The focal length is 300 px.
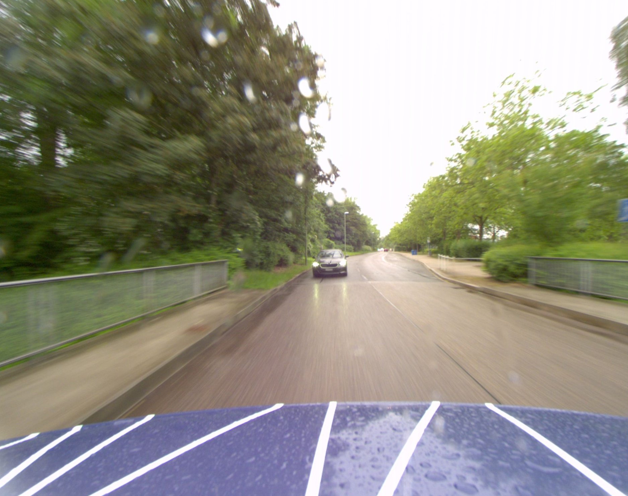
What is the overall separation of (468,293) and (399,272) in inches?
449

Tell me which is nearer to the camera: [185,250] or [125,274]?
[125,274]

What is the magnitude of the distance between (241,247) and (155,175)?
18.7 ft

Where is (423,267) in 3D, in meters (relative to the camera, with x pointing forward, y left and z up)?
(29.19, -10.80, -1.91)

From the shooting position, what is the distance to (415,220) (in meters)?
46.0

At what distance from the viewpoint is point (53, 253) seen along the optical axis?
14.4 meters

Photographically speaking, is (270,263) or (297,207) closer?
(270,263)

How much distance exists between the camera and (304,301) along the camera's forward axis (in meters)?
9.53

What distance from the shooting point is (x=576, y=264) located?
8.35 metres

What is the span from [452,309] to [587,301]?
326 cm

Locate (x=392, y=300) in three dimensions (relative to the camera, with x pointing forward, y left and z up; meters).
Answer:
(10.21, -2.68, -1.78)

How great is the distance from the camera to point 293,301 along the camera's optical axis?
9622 millimetres

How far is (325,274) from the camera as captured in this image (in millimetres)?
15950

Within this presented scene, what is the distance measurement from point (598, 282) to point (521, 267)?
237 centimetres

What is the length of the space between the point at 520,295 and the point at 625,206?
6.40m

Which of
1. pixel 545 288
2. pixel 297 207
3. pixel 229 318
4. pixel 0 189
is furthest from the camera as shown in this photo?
pixel 297 207

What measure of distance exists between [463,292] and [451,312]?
12.3 feet

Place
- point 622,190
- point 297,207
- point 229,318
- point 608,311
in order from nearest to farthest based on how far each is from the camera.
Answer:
point 229,318 < point 608,311 < point 622,190 < point 297,207

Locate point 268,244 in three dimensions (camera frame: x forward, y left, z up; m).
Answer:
(18.20, 2.68, 0.20)

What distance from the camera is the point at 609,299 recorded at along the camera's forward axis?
23.9ft

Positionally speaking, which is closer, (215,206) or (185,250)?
(215,206)

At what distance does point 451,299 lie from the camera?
10303 millimetres

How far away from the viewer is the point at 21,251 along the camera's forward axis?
40.8 feet
